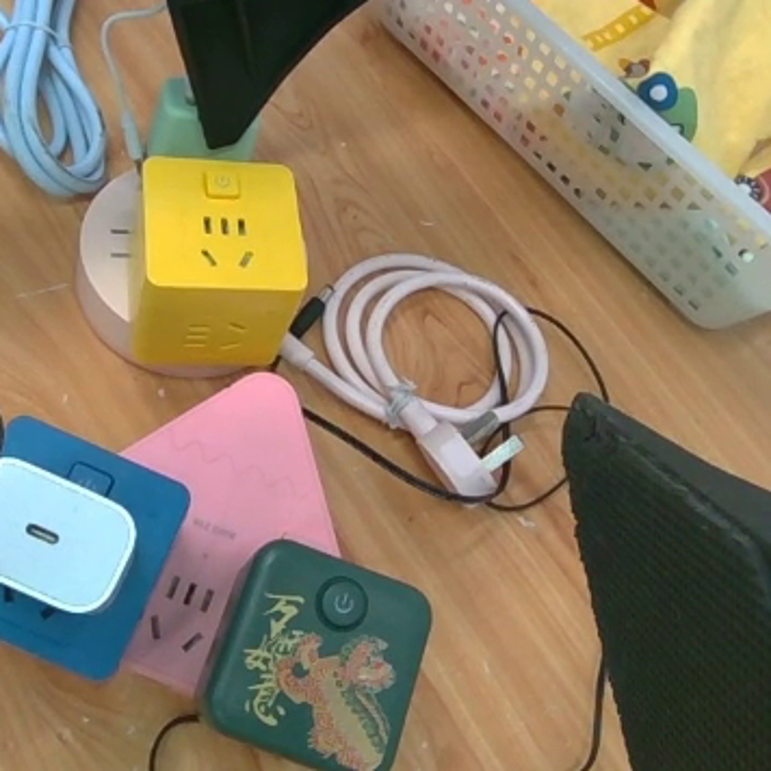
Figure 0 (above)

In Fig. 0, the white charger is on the left.
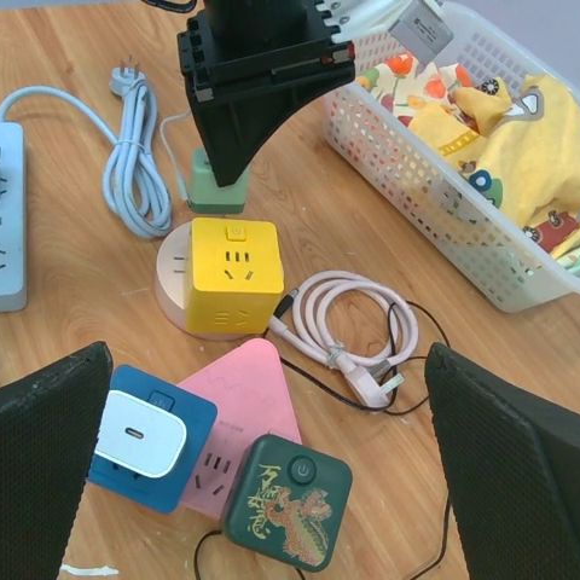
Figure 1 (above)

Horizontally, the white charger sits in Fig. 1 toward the left.
